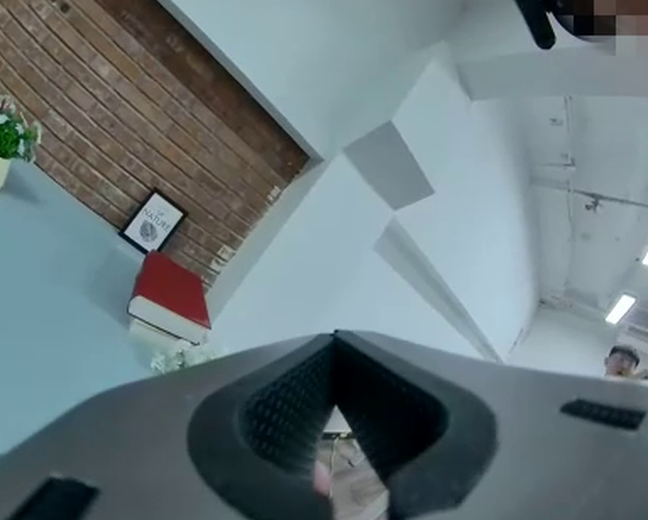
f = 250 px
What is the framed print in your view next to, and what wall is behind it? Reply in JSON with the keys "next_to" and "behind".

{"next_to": "red book", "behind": "brick wall"}

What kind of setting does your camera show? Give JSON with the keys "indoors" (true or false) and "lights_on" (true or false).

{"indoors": true, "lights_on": true}

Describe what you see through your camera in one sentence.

Seen at a tilt past a dark gripper, a pale surface holds a red book, a small framed print and a potted plant with white flowers in front of brown brick, with white walls, ceiling lights and a person in a cap off to the right.

Tell me if the red book at (166,298) is beyond 0.9 m from the camera. True or false?

false

